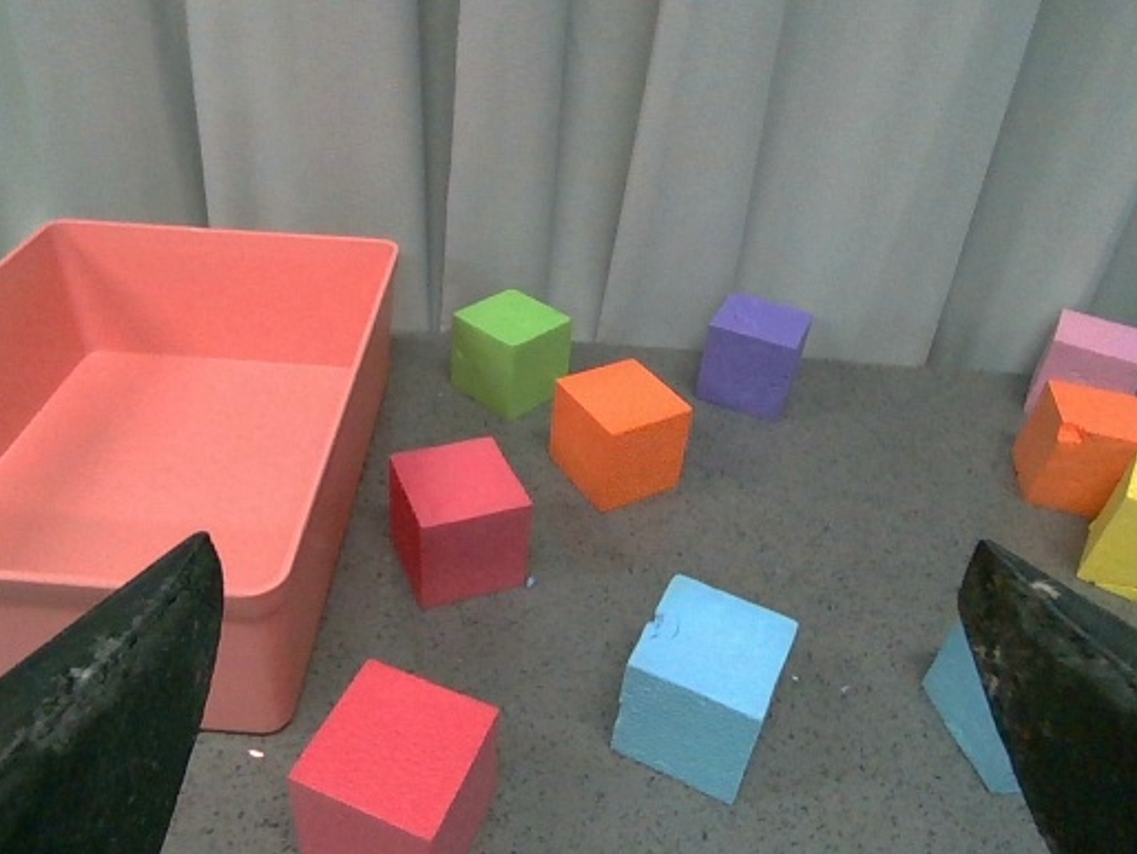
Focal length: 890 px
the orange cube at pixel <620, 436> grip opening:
94 mm
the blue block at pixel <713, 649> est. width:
57 mm
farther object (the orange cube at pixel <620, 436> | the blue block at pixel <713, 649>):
The orange cube
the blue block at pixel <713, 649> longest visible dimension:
82 mm
